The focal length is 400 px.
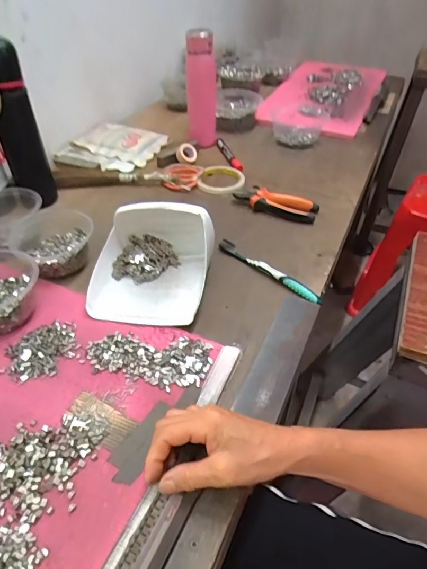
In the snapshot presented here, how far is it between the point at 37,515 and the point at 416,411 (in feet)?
1.696

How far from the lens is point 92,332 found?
1.628ft

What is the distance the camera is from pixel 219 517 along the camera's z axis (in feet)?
1.178

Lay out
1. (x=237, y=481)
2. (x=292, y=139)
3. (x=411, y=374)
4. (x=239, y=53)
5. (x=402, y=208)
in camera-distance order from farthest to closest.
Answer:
(x=239, y=53) > (x=402, y=208) > (x=292, y=139) > (x=411, y=374) > (x=237, y=481)

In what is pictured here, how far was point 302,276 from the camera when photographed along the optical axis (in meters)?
0.591

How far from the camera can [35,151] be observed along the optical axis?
2.252 feet

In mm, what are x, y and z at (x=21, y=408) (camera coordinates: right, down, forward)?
(-201, 131, 424)

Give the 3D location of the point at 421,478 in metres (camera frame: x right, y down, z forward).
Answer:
(0.179, 0.167, 0.347)

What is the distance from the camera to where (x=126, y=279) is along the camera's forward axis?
0.571m

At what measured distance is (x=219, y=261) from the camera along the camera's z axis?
0.625 metres

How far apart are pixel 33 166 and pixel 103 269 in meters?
0.273

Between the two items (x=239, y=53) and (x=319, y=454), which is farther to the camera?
(x=239, y=53)

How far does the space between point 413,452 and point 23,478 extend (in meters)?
0.353

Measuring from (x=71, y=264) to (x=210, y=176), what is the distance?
0.371 meters

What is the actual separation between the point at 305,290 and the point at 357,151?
1.676 ft

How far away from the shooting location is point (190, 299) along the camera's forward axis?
0.523 meters

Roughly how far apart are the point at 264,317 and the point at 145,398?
0.619 ft

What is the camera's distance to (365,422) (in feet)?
2.084

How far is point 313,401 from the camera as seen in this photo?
113.5 cm

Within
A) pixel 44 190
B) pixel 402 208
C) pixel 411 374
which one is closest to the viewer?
pixel 411 374

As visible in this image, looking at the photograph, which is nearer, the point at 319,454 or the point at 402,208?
the point at 319,454

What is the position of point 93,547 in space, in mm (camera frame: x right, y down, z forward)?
(-100, 218, 335)

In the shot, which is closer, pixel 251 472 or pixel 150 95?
pixel 251 472
